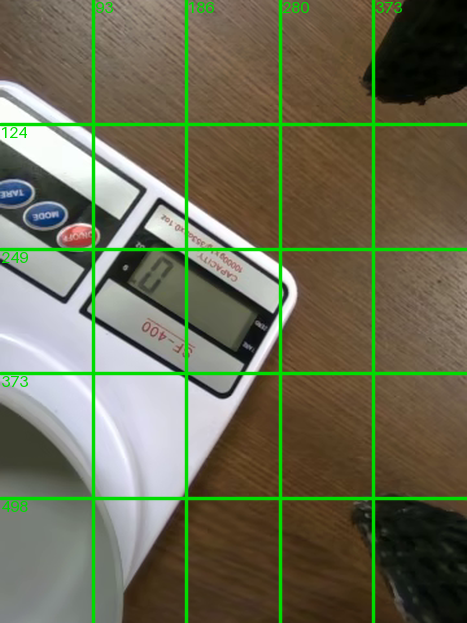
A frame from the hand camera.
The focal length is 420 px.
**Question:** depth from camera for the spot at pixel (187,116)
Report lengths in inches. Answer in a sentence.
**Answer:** The photo places the spot at pixel (187,116) at a depth of 7.3 inches.

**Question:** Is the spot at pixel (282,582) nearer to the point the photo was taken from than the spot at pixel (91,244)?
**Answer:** No.

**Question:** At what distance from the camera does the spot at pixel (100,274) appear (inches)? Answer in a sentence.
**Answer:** By my estimate, the spot at pixel (100,274) is 6.4 inches from the camera.

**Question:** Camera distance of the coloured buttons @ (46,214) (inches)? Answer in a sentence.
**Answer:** From the lens, the coloured buttons @ (46,214) are about 6.3 inches away.

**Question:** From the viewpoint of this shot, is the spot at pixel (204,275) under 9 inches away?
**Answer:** Yes.

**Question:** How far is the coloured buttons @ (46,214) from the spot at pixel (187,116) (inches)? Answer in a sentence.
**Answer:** The Euclidean distance from the coloured buttons @ (46,214) to the spot at pixel (187,116) measures 3.0 inches.

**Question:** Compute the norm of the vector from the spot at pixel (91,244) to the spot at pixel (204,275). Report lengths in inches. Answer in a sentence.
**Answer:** A straight line from the spot at pixel (91,244) to the spot at pixel (204,275) would be 1.8 inches long.

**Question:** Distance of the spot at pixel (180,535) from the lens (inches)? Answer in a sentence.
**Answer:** The depth of the spot at pixel (180,535) is 7.7 inches.

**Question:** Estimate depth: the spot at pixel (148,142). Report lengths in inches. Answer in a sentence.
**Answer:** The spot at pixel (148,142) has a depth from the camera of 7.2 inches.

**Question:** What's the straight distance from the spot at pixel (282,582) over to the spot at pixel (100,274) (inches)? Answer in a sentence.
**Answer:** In the real scene, the spot at pixel (282,582) and the spot at pixel (100,274) are separated by 6.6 inches, point to point.

